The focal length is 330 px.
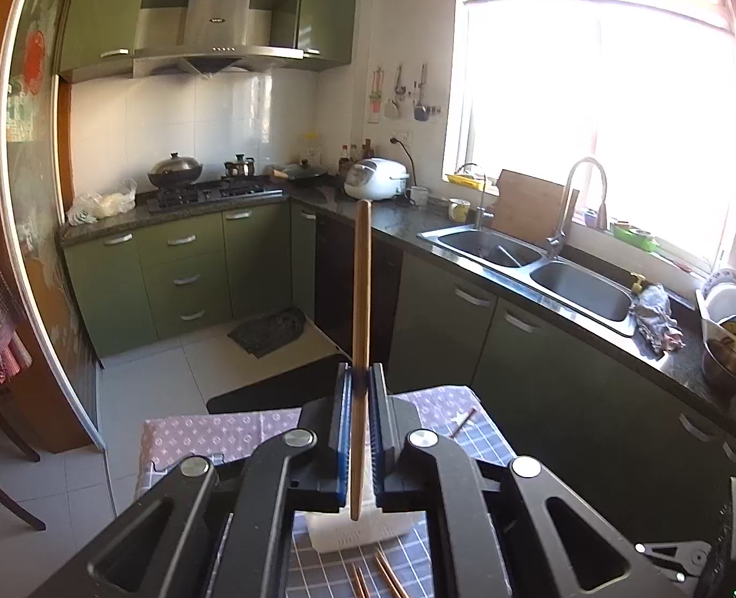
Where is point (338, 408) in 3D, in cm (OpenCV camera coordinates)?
(-0.8, 3.2, 9.3)

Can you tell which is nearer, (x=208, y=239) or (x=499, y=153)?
(x=499, y=153)

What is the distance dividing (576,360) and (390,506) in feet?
2.829

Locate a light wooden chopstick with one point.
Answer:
(361, 286)

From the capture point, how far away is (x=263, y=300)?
1948mm

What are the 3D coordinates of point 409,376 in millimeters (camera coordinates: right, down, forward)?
(171, 322, 1339)

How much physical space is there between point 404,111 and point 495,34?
70.0cm

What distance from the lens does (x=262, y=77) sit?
176.4 cm

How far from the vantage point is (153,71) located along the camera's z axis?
1238mm

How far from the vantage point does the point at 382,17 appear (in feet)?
4.880

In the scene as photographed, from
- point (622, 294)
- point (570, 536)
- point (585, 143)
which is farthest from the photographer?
point (585, 143)

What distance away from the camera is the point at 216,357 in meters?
1.671

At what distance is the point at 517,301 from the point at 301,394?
3.545 feet

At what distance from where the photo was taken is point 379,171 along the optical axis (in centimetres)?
157.0

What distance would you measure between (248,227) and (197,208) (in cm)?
31.0

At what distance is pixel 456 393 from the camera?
61.0 cm

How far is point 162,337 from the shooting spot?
62.79 inches

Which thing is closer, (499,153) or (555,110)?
(555,110)
